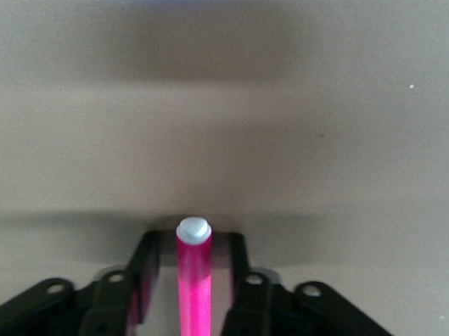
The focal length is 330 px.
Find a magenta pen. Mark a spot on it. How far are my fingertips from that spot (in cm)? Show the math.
Where the fingertips would meet: at (195, 253), depth ≈ 16.4 cm
Magenta pen: at (194, 236), depth ≈ 14.1 cm
Ahead = object depth - fingertip depth = 14.1 - 16.4 = -2.3 cm
Right of the fingertips ≈ 0.1 cm
Down from the fingertips ≈ -1.6 cm
Total distance = sqrt(ahead^2 + right^2 + down^2) = sqrt((-2.3)^2 + 0.1^2 + (-1.6)^2) = 2.8 cm
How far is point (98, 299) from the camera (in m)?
0.104
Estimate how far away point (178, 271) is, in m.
0.149
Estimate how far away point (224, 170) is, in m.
0.141
